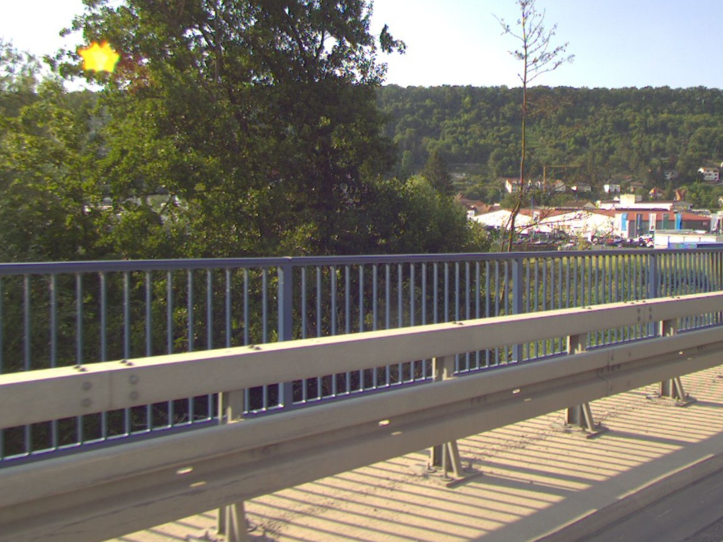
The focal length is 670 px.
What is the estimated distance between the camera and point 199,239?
14.5 m

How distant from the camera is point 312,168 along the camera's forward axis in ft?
60.6

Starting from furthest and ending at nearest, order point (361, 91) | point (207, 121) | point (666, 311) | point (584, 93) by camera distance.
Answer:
point (584, 93)
point (361, 91)
point (207, 121)
point (666, 311)

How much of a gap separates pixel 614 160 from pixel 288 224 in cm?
1125

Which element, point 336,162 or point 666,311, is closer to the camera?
point 666,311

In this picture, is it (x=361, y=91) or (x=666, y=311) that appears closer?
(x=666, y=311)

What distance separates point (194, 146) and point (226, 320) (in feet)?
12.4

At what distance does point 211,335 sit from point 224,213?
254cm

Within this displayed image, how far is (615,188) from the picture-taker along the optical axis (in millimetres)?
20399

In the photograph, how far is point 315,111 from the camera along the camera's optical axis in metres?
17.4

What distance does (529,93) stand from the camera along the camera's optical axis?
882 inches

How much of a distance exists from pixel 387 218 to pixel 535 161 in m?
5.65

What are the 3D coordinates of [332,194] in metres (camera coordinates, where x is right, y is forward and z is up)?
(-0.89, 20.73, 2.31)

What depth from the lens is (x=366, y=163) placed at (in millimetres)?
15893

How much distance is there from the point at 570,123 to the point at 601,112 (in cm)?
137

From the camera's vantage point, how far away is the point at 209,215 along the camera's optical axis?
1401 centimetres

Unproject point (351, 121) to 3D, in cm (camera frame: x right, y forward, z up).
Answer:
(-24, 1697, 372)

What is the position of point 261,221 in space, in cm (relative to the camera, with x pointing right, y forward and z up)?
(-236, 1595, 114)

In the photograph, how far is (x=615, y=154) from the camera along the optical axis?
2067 centimetres

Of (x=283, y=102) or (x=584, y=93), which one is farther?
(x=584, y=93)

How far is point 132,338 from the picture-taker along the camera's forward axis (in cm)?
1320

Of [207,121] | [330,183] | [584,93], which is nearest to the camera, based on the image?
[207,121]

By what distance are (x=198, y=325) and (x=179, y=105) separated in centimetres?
451
